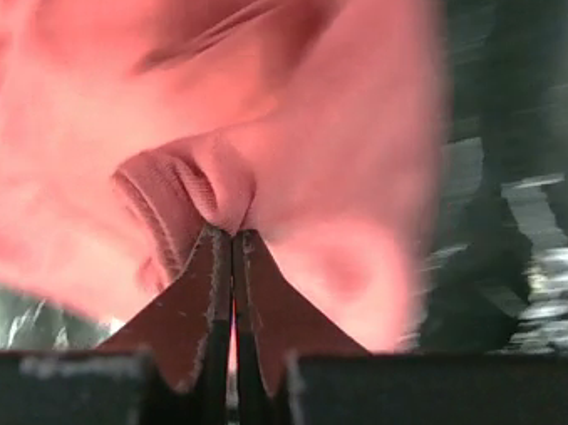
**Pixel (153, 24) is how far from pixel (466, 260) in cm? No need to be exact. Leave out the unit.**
17

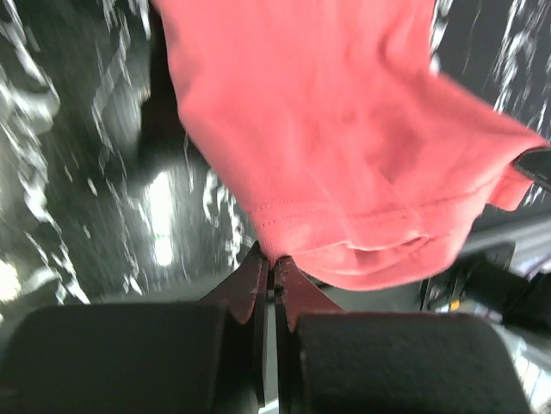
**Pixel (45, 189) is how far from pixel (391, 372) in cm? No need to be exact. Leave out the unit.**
22

